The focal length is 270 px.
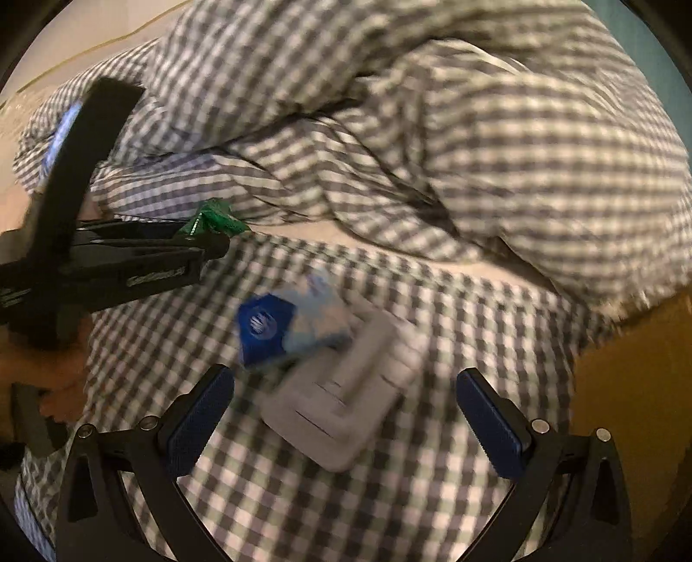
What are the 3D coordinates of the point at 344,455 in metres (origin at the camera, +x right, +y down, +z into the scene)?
(-0.001, 0.094, 0.131)

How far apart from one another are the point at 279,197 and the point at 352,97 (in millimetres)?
118

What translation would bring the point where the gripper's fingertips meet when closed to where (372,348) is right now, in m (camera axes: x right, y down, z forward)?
(0.015, 0.000, 0.034)

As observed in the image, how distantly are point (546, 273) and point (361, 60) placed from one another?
0.728 ft

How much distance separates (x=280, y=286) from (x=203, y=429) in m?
0.15

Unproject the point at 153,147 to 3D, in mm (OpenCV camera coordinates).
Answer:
(-206, -152, 199)

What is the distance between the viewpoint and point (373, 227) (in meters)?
0.23

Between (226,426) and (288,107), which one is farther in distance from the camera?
(288,107)

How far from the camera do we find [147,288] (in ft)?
0.31

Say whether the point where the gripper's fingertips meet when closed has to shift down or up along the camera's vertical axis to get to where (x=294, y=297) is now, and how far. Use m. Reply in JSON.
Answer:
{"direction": "up", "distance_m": 0.031}

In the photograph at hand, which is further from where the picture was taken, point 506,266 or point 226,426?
point 506,266

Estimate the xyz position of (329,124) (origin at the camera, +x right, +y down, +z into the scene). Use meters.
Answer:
(-0.014, -0.145, 0.203)

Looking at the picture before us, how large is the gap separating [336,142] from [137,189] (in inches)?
10.12

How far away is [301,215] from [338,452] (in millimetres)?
221

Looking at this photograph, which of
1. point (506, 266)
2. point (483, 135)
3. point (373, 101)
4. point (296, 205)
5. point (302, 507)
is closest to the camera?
point (302, 507)

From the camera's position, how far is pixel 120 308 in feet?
0.65

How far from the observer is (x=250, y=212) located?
26.0 cm

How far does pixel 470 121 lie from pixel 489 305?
142 millimetres

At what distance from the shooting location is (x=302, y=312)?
163mm

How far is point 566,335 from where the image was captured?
167mm

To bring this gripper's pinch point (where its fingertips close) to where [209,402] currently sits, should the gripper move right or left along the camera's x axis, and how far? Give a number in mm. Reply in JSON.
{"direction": "left", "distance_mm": 52}

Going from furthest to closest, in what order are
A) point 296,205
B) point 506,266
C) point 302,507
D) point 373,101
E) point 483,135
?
point 296,205
point 506,266
point 373,101
point 483,135
point 302,507

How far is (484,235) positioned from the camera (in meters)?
0.19

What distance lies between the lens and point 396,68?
0.14 meters

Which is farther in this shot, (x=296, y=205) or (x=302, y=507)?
(x=296, y=205)

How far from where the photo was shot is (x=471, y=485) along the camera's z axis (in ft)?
0.38

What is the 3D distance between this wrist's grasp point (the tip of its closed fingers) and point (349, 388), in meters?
0.03
